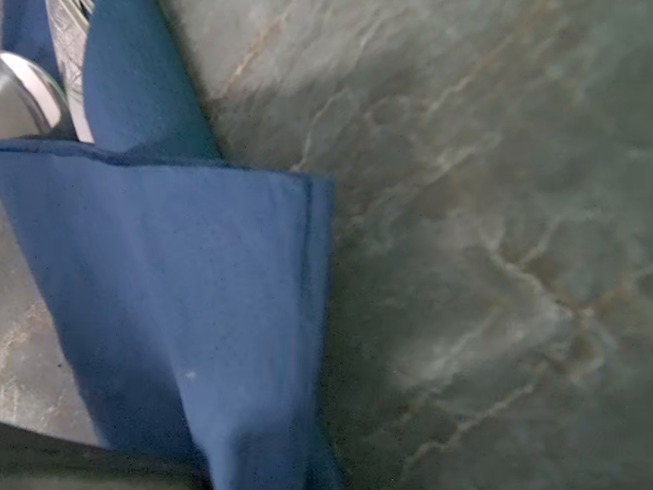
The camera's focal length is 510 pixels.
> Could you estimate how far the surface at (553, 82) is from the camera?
74 millimeters
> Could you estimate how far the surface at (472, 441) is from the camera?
87 millimeters
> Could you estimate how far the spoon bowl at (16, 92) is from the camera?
123 millimeters
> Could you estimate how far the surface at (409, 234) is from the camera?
88 millimeters
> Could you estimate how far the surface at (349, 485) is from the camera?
102 millimeters
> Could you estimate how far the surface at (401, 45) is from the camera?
85 millimeters
